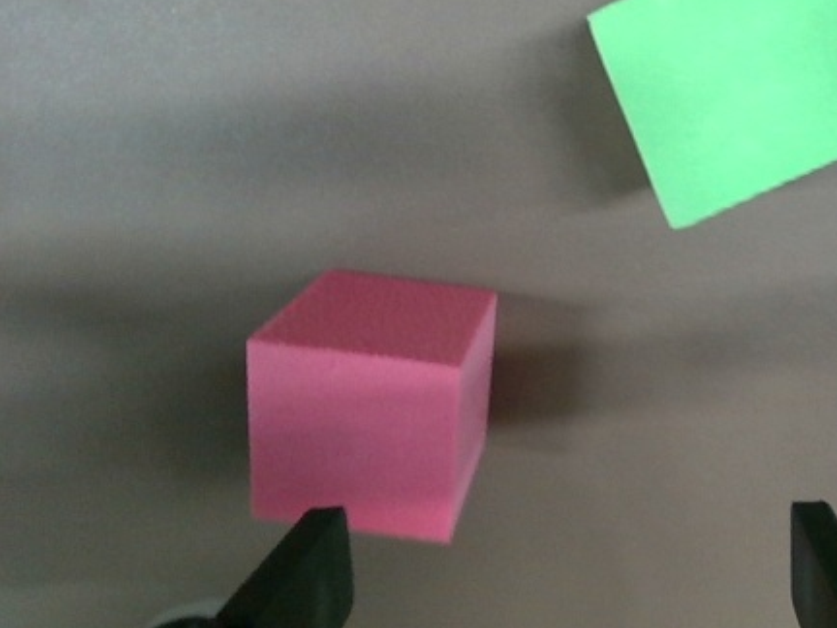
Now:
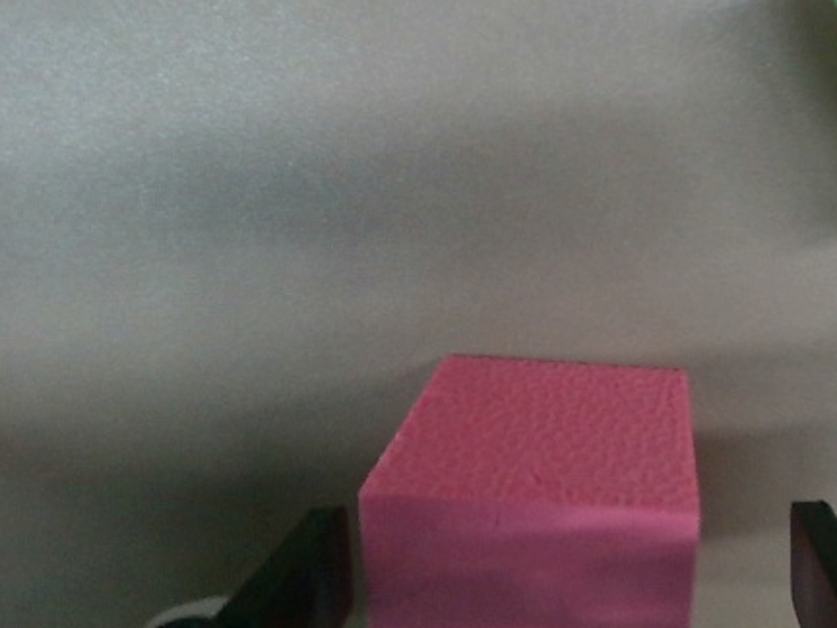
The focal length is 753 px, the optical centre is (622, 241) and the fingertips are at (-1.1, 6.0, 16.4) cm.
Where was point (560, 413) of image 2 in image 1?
[395, 307]
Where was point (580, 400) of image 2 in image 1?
[411, 301]
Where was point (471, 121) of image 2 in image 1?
[351, 104]
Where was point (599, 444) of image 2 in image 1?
[413, 326]
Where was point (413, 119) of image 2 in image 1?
[311, 100]
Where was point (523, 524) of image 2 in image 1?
[350, 368]
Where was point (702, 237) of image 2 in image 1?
[507, 200]
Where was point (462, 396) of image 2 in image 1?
[331, 293]
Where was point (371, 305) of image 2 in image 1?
[277, 230]
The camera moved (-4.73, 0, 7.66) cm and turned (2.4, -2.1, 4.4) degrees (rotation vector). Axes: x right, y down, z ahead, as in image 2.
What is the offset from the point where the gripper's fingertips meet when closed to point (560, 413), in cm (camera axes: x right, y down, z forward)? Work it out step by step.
Same point in image 1: (395, 307)
Lens distortion: small
Corrected for the turn = (395, 307) rotated by (-2.4, 2.1, -4.4) degrees = (431, 354)
Parallax in x = 431 − 560 = -129 px
Pixels from centre = 431 − 622 = -191 px
Depth = (focal length × move right − pixels from centre × move ahead) ÷ parallax = (753 × (-4.73) − (-191) × 7.66) ÷ (-129) = (-3561.69 − (-1463.06)) ÷ (-129) = -2098.63 ÷ (-129) = 16.3 cm
Right of the camera = (x − centre x) × depth ÷ focal length = (560 − 622) × 16.3 ÷ 753 = -1.3 cm
Down from the camera = (y − centre y) × depth ÷ focal length = (413 − 241) × 16.3 ÷ 753 = 3.7 cm
From the fingertips = (right, down, depth) − fingertips = (-1.3, 3.7, 16.3) − (-1.1, 6.0, 16.4) = (-0.2, -2.3, -0.1) cm
Between the fingers? no
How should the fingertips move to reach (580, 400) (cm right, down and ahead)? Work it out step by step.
Same point in image 1: (411, 301)
Lens distortion: small
Corrected for the turn = (411, 301) rotated by (-2.4, 2.1, -4.4) degrees = (446, 347)
Parallax in x = 446 − 580 = -134 px
Pixels from centre = 446 − 622 = -176 px
Depth = (focal length × move right − pixels from centre × move ahead) ÷ parallax = (753 × (-4.73) − (-176) × 7.66) ÷ (-134) = (-3561.69 − (-1348.16)) ÷ (-134) = -2213.53 ÷ (-134) = 16.5 cm
Right of the camera = (x − centre x) × depth ÷ focal length = (580 − 622) × 16.5 ÷ 753 = -0.9 cm
Down from the camera = (y − centre y) × depth ÷ focal length = (400 − 241) × 16.5 ÷ 753 = 3.5 cm
From the fingertips = (right, down, depth) − fingertips = (-0.9, 3.5, 16.5) − (-1.1, 6.0, 16.4) = (0.2, -2.5, 0.1) cm
Between the fingers? no
